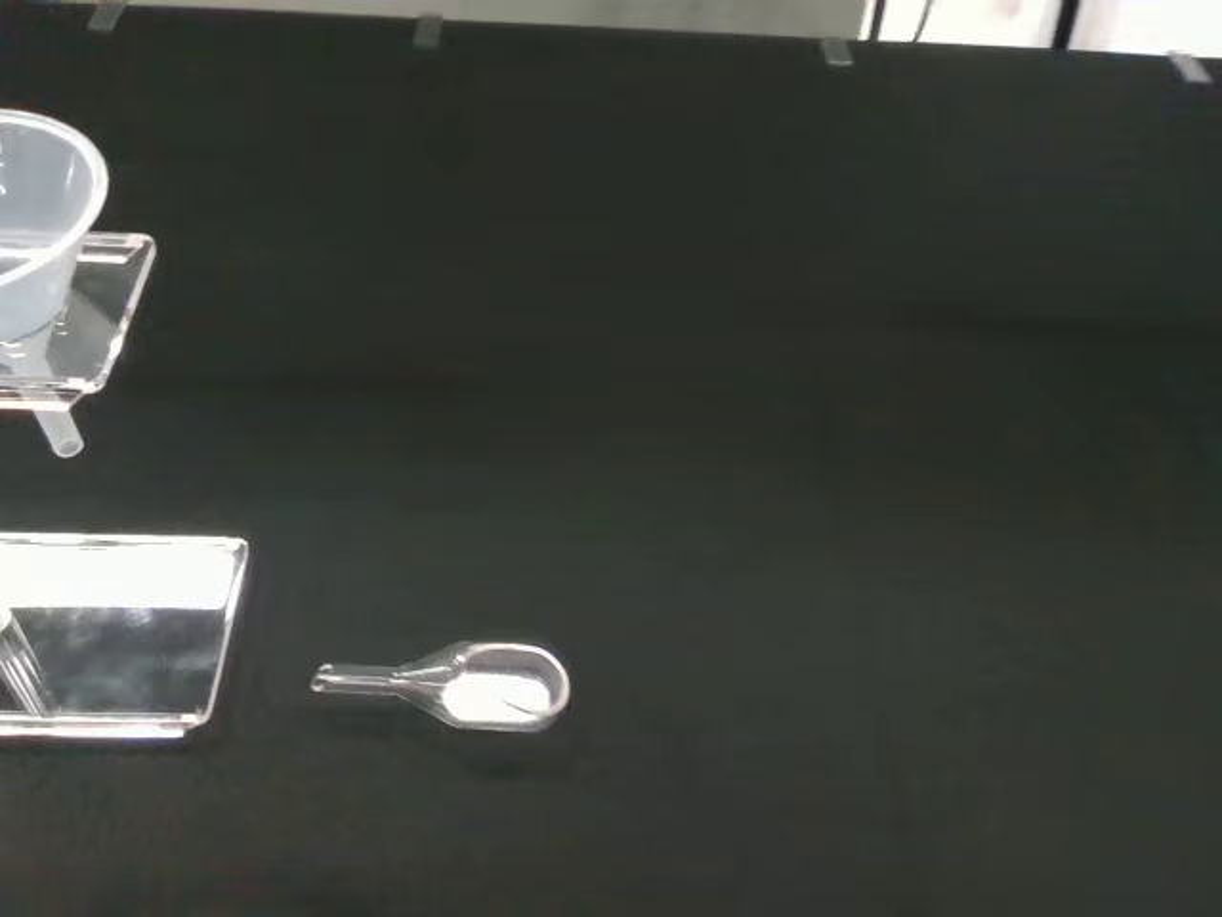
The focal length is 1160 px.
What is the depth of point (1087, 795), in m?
0.49
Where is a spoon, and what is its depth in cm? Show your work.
Location: (461, 684)
Edges: (312, 687), (569, 687)
Span in pixels = 569 - 312 = 257 px
Actual span: about 10.9 cm
Depth = focal length * actual span / span in pixels = 1160 * 10.9 / 257 = 49.2 cm
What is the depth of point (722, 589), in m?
0.55
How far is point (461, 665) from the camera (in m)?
0.50
